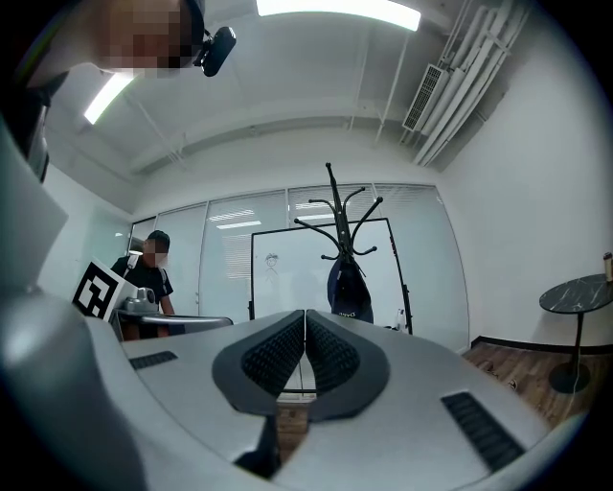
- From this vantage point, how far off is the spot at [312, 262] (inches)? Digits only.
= 43.6
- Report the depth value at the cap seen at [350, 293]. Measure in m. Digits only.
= 0.487
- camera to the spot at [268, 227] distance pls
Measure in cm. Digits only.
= 158.6
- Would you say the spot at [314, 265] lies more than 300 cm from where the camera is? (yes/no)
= no
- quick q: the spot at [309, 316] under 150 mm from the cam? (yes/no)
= yes
